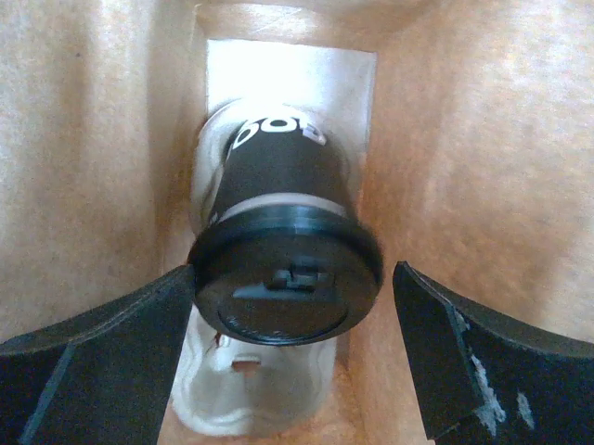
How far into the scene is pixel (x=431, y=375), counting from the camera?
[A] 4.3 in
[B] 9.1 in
[A] 4.3 in
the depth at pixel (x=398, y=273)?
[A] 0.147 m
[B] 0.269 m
[A] 0.147 m
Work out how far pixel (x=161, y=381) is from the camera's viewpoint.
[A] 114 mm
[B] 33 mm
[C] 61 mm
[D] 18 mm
[A] 114 mm
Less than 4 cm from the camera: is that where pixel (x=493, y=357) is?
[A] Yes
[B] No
[B] No
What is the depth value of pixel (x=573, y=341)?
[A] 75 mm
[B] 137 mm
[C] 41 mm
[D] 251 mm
[A] 75 mm
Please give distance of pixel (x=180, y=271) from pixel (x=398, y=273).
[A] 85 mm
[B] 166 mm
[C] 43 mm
[A] 85 mm
